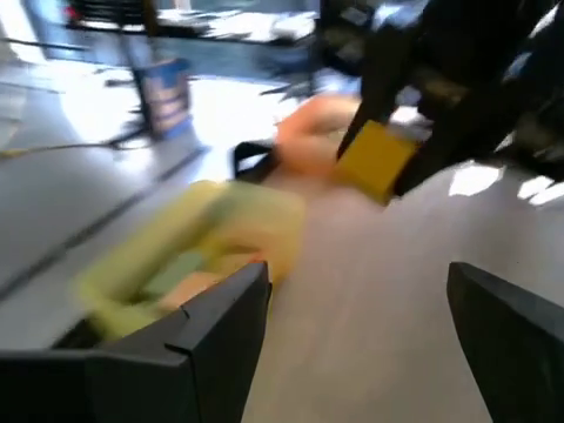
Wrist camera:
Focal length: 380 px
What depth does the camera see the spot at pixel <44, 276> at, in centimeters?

166.5 centimeters.

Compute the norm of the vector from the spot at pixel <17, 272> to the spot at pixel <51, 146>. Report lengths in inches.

53.1 inches.

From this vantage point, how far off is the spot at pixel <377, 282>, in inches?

14.8 inches.

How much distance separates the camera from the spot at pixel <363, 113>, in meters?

0.213 meters.

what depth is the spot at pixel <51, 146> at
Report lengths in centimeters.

275.3 centimeters.

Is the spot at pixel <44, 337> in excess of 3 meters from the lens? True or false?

False.

